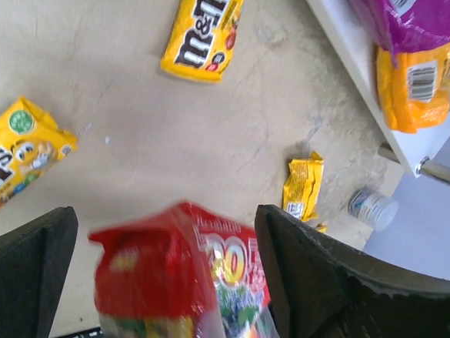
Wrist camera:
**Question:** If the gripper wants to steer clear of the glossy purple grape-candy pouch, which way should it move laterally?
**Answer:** left

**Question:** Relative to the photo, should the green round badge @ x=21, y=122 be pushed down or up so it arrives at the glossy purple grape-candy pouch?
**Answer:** up

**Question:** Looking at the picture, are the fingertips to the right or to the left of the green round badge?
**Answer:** right

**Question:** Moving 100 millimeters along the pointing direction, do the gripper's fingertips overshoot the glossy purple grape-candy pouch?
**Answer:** No.

